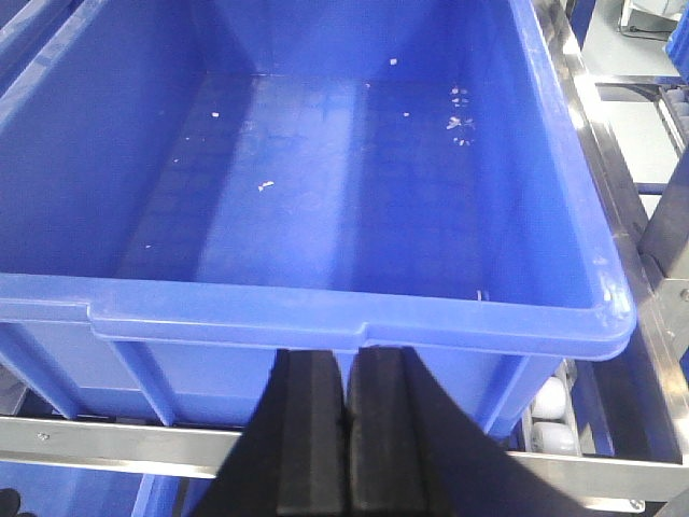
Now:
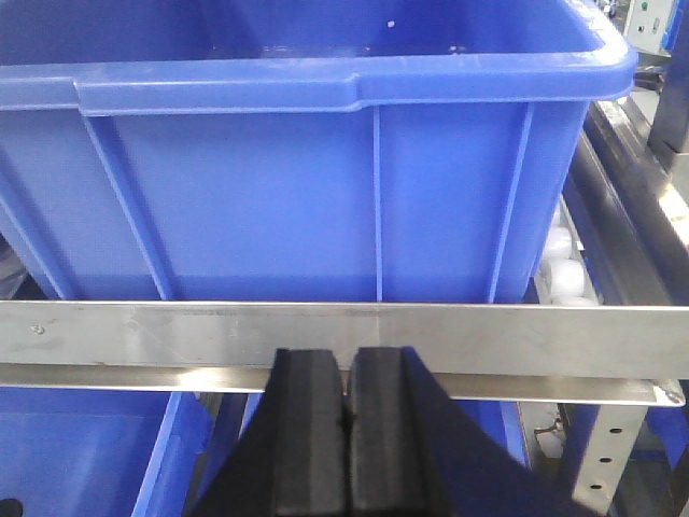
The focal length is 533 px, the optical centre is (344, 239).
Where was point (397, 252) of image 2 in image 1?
hidden
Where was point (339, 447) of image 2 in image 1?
on the gripper
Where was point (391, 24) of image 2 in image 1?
[393, 61]
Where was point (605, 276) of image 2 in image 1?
[585, 382]
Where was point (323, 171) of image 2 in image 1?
hidden
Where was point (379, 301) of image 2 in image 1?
hidden
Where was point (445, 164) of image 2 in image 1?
[444, 359]
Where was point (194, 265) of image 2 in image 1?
[197, 402]
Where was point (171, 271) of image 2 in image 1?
[174, 404]
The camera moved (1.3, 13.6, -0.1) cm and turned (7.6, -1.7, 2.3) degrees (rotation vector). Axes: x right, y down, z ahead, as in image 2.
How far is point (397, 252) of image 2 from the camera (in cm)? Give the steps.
Match in image 1: hidden, so can't triangulate
Depth by eye ≈ 31.3 cm
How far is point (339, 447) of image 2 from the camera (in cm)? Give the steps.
Match in image 1: it moves with the camera, so can't triangulate
Depth by eye ≈ 8.4 cm
